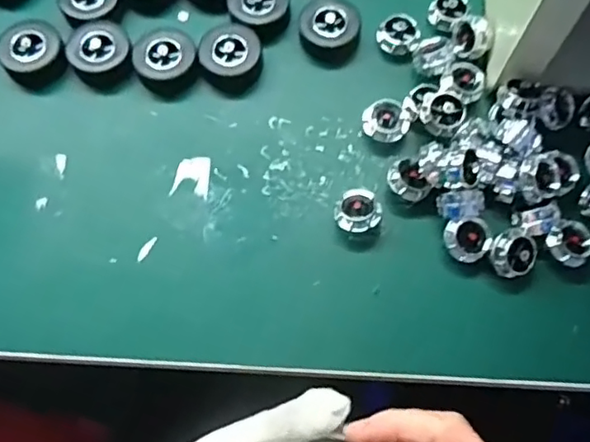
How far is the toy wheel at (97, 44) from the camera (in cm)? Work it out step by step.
Edge pixels: (65, 47), (129, 47)
Real size: about 3.8 cm
Size in pixels = 129 - 65 = 64 px
Focal length: about 600 px
Depth = focal length * real size / size in pixels = 600 * 3.8 / 64 = 35.6 cm
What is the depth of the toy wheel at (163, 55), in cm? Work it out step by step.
Edge pixels: (131, 55), (195, 55)
Real size: about 3.9 cm
Size in pixels = 195 - 131 = 64 px
Depth = focal length * real size / size in pixels = 600 * 3.9 / 64 = 36.6 cm
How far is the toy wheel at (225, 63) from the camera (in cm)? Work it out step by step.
Edge pixels: (232, 23), (232, 94)
Real size: about 4.3 cm
Size in pixels = 94 - 23 = 71 px
Depth = focal length * real size / size in pixels = 600 * 4.3 / 71 = 36.3 cm
